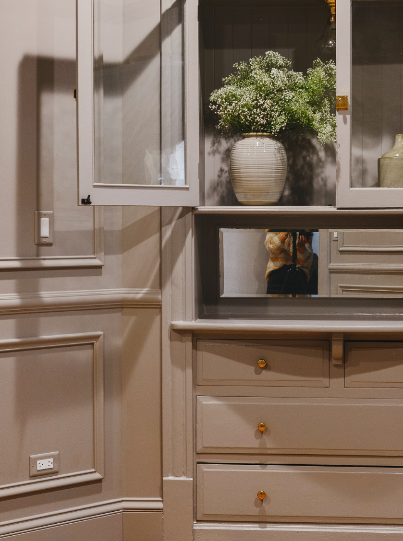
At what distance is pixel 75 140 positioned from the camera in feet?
9.85

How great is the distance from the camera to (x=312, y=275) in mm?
3313

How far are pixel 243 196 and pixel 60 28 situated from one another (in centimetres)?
95

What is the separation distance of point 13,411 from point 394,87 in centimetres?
186

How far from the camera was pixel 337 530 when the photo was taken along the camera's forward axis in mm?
3085

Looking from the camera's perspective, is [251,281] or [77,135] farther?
[251,281]

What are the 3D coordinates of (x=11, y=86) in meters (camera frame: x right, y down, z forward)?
(-0.68, -0.67, 2.87)

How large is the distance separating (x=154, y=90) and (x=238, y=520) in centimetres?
166

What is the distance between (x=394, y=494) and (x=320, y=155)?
4.54 ft

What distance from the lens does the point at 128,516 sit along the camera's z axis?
3152mm

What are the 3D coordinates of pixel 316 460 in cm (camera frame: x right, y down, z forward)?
(44, 73, 309)

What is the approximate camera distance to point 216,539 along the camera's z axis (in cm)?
312

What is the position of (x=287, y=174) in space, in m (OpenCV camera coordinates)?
(0.36, -0.40, 3.30)

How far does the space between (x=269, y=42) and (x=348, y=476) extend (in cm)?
179

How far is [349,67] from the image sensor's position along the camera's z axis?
2998 mm

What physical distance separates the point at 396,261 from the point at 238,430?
95 cm

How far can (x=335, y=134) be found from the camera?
315 centimetres

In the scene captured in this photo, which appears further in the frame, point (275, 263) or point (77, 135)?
point (275, 263)

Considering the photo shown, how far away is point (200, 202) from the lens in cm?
320

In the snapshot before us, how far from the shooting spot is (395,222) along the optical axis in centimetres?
328
